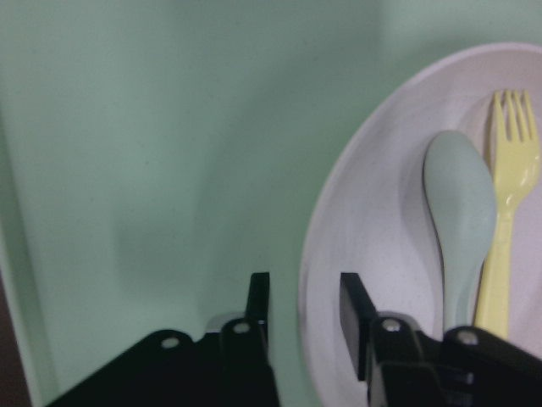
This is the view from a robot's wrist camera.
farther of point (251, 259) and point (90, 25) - point (251, 259)
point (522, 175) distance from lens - 174 millimeters
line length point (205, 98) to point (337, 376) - 133 millimeters
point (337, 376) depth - 180 millimeters
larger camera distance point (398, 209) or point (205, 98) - point (398, 209)
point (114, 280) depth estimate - 145 millimeters
